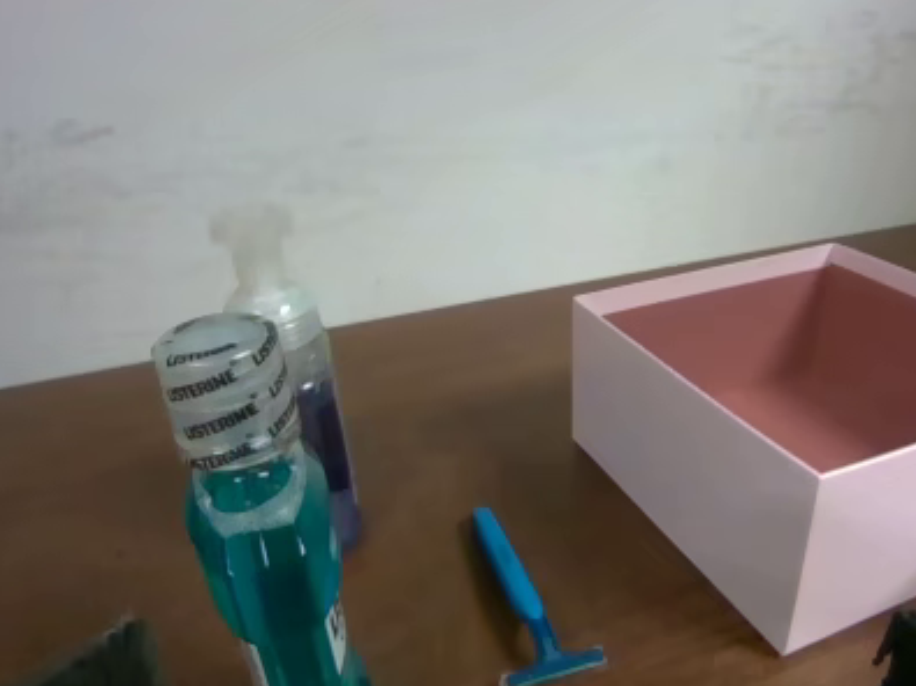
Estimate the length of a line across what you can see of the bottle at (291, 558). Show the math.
Real size ≈ 3.3 cm
Opposite edges: (208, 577), (337, 549)
Apparent size = √((337 - 208)² + (577 - 549)²) = 132 px
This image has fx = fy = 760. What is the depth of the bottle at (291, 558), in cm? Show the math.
Distance from the camera = focal length · real size / apparent size = 760 · 3.3 / 132 = 19.0 cm
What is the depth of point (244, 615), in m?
0.19
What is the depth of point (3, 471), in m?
0.45
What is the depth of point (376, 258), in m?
0.62
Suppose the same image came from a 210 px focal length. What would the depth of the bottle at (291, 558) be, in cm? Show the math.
Distance from the camera = focal length · real size / apparent size = 210 · 3.3 / 132 = 5.2 cm
